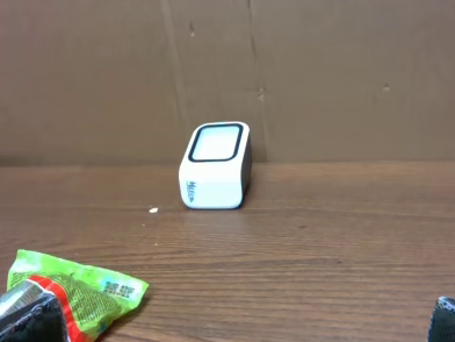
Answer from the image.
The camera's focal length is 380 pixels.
How should I move, left or right, to get my gripper in line with the green packet located at [98, 292]?
[A] right [B] left
=> [B]
How far does the TCP still need to travel forward to reach the level of the green packet located at [98, 292]?
[A] 4.8 in [B] 8.2 in [C] 2.8 in [D] 1.7 in
=> [B]
